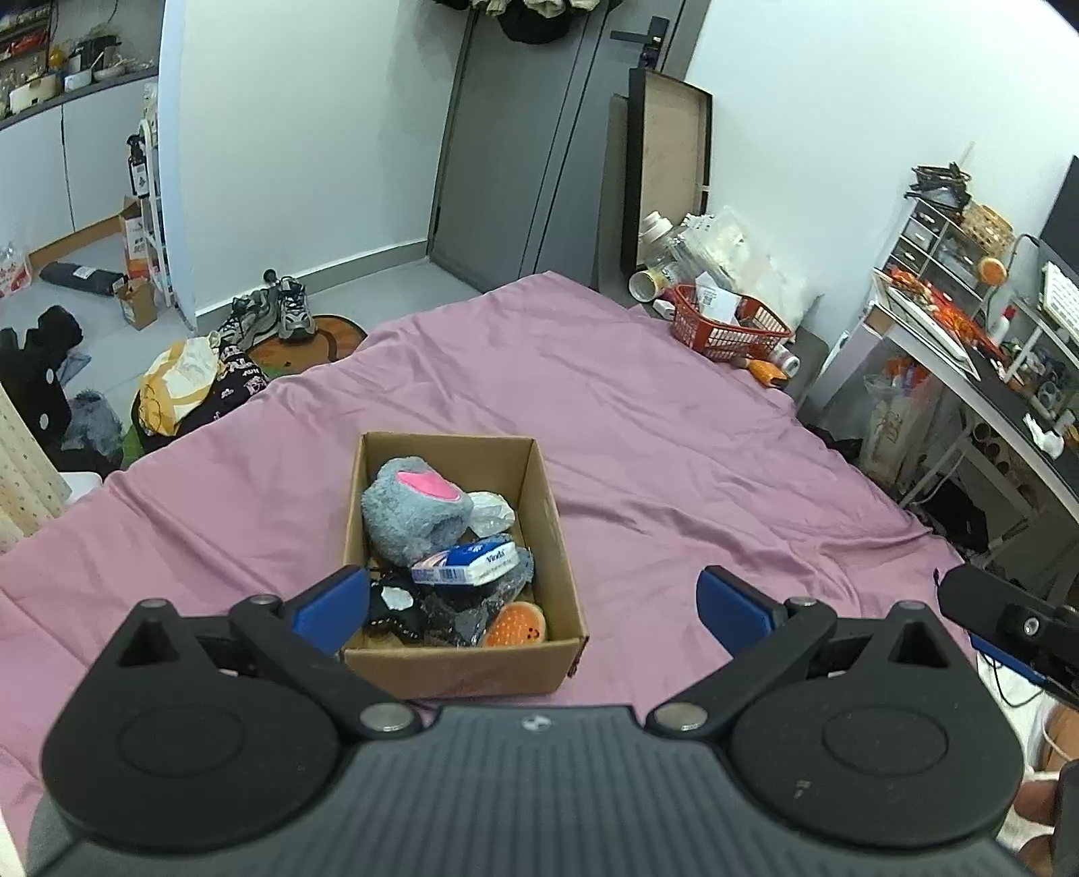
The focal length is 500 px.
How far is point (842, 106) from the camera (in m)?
0.714
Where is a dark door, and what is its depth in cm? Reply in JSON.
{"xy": [520, 155], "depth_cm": 130.3}
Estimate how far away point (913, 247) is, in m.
0.673
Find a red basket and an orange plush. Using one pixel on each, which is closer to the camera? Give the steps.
Red basket: pixel (722, 331), depth ≈ 73.3 cm
Orange plush: pixel (514, 623), depth ≈ 34.6 cm
Compare the depths: 34.6 < 73.3
Closer: orange plush
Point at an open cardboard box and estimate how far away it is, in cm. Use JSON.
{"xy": [545, 512], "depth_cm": 37.9}
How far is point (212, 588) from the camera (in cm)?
34.7
